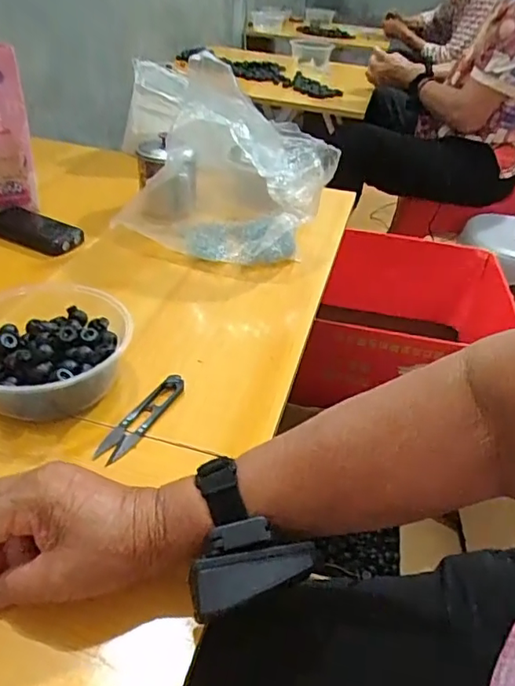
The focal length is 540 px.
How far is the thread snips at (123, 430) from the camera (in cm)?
45.0
